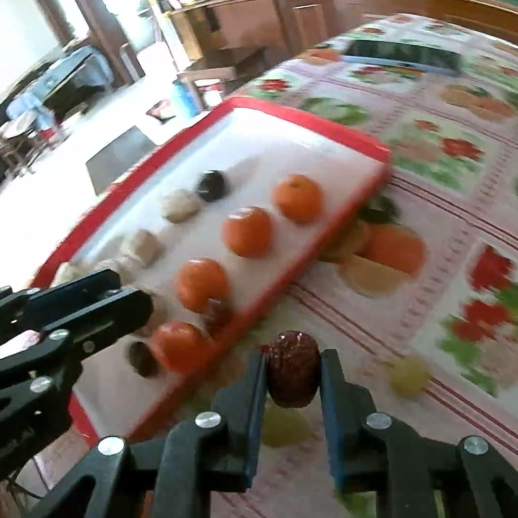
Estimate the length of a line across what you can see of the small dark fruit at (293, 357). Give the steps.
Physical span: about 3.0 cm
Edges: (293, 330), (293, 407)
Span in the image = 407 - 330 = 77 px
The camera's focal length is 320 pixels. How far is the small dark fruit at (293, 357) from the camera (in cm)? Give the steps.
Distance = focal length * physical span / span in the image = 320 * 3.0 / 77 = 12.5 cm
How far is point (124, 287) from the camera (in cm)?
23.3
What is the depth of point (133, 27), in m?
2.82
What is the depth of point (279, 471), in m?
0.15
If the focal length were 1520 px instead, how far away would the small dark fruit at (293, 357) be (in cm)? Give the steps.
Distance = focal length * physical span / span in the image = 1520 * 3.0 / 77 = 59.2 cm
